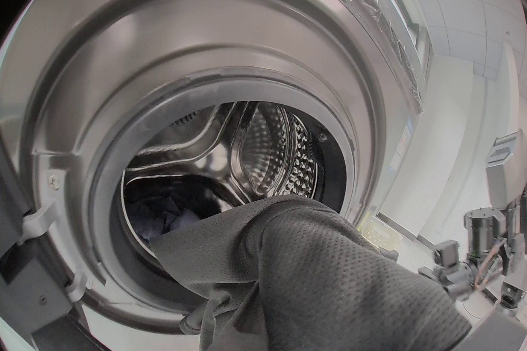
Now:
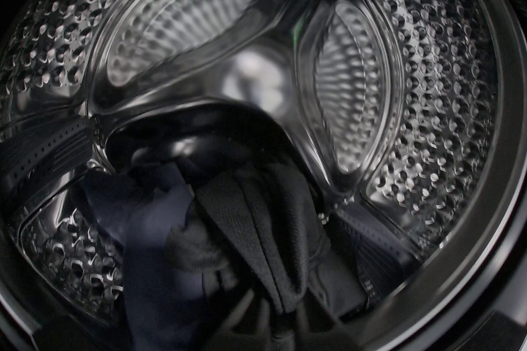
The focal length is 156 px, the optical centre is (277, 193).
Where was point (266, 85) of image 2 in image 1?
[215, 163]
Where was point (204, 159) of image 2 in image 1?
[184, 192]
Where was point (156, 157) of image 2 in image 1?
[158, 193]
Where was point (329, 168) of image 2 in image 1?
[249, 192]
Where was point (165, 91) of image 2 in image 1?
[166, 163]
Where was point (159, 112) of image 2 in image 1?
[162, 173]
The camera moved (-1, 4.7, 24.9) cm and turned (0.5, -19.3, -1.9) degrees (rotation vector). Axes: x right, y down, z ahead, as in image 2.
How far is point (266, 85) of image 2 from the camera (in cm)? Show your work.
Match in image 1: (215, 163)
Lens distortion: too large to triangulate
Depth ~ 15.6 cm
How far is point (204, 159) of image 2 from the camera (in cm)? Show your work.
Match in image 1: (184, 192)
Lens distortion: too large to triangulate
Depth ~ 20.5 cm
